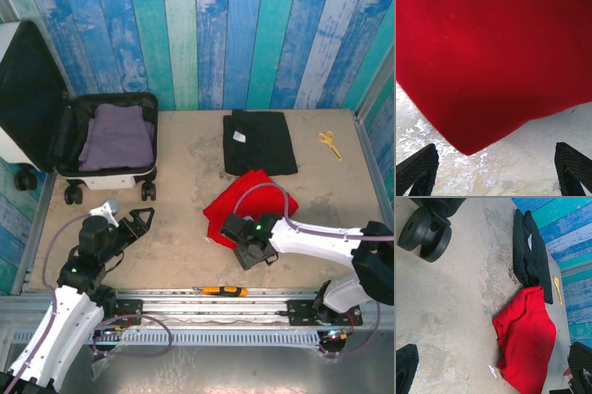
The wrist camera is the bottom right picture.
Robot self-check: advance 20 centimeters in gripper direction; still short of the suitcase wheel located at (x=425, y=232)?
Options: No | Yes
No
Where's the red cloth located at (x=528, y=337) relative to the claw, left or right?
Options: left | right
right
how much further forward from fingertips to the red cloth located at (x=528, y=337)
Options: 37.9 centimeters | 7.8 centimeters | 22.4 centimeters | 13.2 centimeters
22.4 centimeters
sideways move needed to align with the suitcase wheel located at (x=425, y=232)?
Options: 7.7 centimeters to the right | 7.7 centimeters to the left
7.7 centimeters to the left
